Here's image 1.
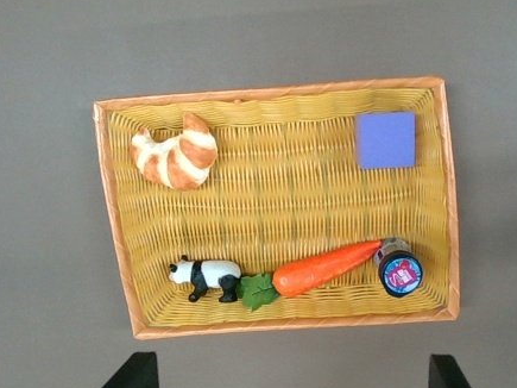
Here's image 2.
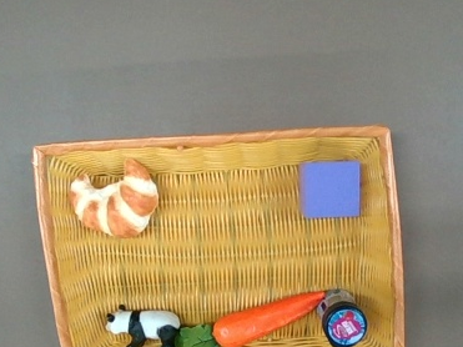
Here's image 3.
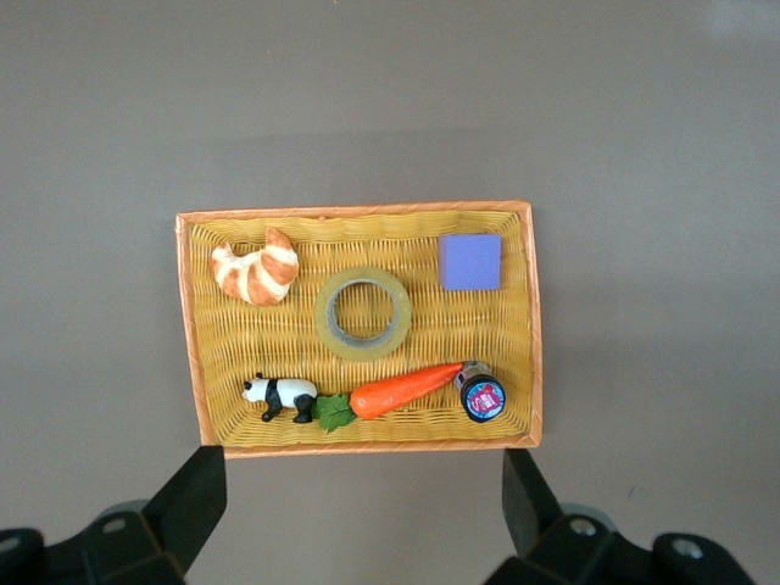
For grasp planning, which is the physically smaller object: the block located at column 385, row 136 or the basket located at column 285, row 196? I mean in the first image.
block
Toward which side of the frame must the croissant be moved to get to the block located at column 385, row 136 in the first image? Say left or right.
right
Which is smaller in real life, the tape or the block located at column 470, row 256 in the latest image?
block
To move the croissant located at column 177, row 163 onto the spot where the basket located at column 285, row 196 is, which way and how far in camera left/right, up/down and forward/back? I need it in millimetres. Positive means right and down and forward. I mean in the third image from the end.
[122, 38, 53]
